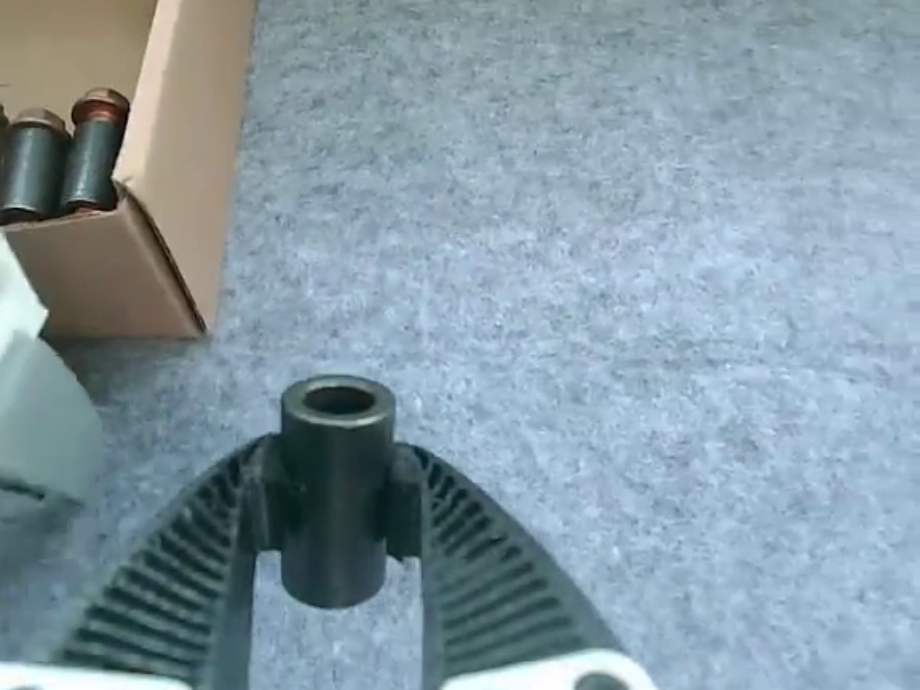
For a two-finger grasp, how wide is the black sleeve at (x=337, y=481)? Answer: 0.7 inches
